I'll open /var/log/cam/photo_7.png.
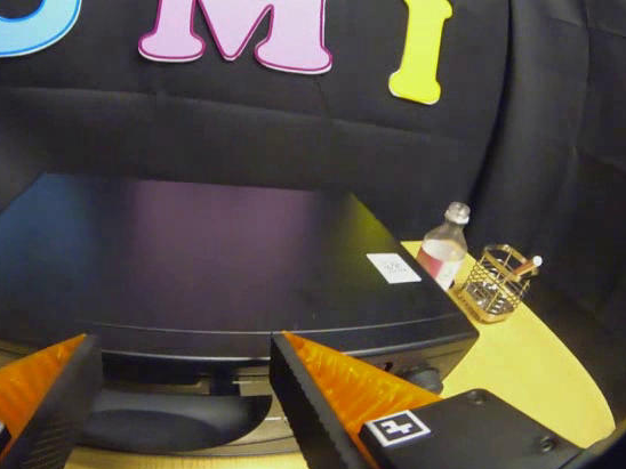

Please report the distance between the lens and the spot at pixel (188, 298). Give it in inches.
7.4in

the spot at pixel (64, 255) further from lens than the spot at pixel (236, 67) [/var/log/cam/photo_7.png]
no

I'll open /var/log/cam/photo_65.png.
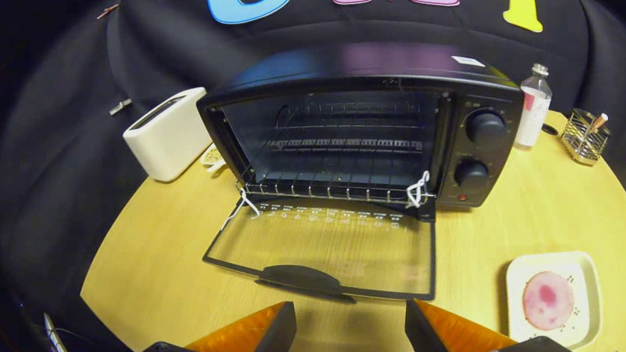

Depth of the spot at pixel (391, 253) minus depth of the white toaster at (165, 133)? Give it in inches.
-6.6in

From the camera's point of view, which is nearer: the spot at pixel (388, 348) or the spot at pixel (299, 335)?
the spot at pixel (388, 348)

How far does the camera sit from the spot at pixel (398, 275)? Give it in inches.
9.5in

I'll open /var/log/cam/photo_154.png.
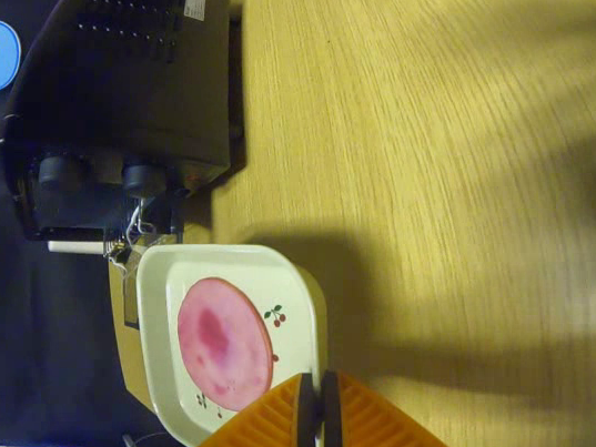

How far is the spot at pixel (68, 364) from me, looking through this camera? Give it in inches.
26.1in

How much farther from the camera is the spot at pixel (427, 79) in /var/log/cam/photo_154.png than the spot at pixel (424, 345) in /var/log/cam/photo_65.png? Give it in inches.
3.2in

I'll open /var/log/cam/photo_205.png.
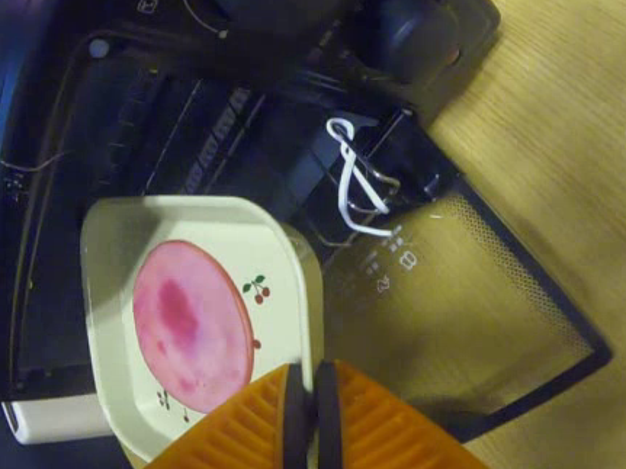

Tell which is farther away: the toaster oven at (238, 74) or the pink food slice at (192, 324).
the pink food slice

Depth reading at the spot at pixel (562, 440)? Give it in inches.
7.9in

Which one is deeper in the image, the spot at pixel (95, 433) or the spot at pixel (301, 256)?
the spot at pixel (95, 433)

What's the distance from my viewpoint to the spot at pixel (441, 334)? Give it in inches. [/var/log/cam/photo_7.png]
8.1in

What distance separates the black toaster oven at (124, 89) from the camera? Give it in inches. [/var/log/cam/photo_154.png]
8.8in

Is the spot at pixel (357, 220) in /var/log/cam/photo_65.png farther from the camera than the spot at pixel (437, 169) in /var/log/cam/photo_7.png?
no

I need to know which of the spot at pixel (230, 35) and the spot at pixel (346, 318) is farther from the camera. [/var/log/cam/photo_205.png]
the spot at pixel (346, 318)

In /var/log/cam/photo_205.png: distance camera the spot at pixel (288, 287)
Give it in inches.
6.6in

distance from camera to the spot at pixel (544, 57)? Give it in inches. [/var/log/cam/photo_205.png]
7.5in

